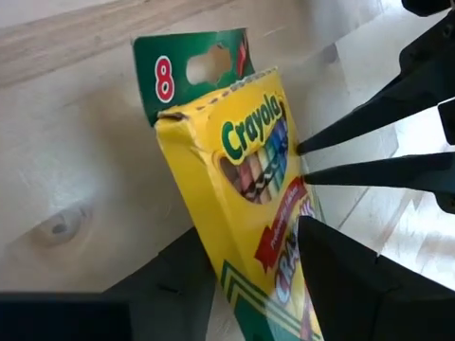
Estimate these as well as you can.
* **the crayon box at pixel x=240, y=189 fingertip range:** 3 cm.
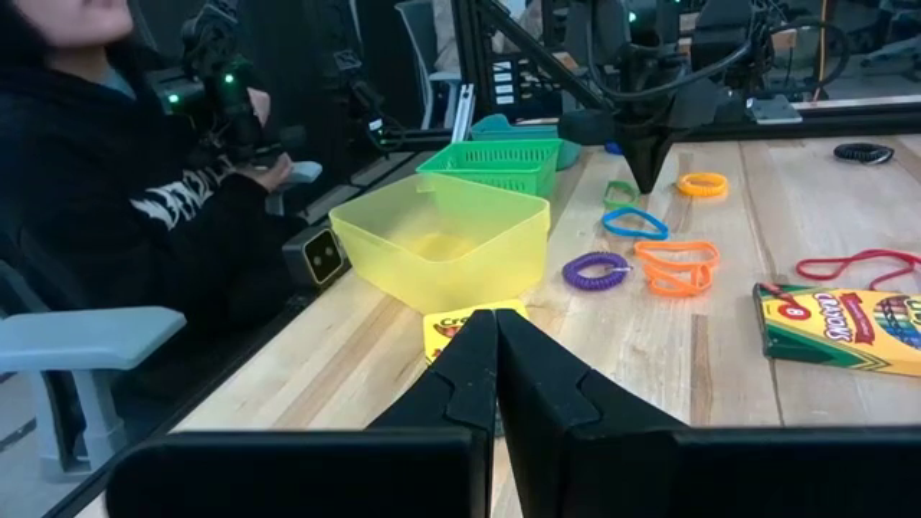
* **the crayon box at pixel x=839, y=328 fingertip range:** 29 cm.
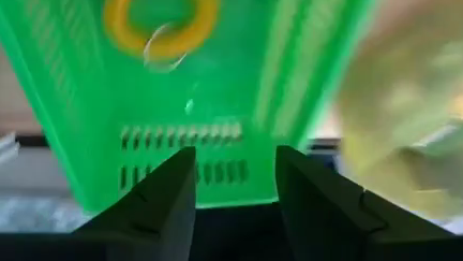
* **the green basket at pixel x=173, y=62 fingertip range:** 9 cm.
